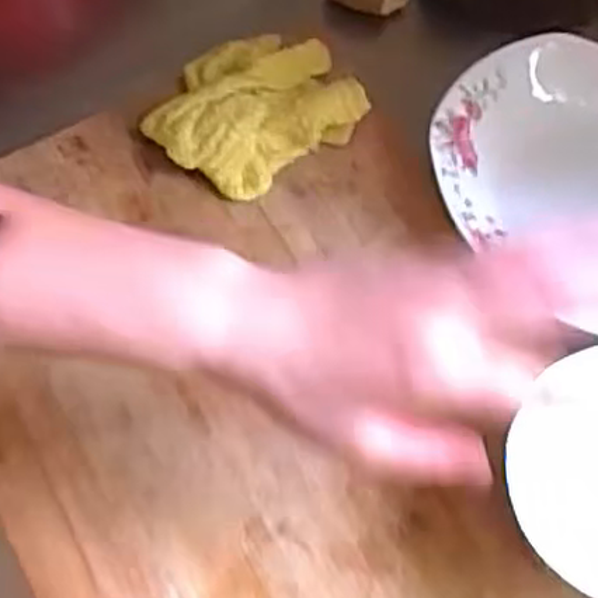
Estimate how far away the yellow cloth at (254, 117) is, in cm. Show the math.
Endpoints: (164, 155), (330, 53)
Actual size ≈ 12.5 cm
Size in pixels = √((330 - 164)² + (155 - 53)²) = 195 px
Focal length ≈ 920 px
Depth = focal length · actual size / size in pixels = 920 · 12.5 / 195 = 59.0 cm
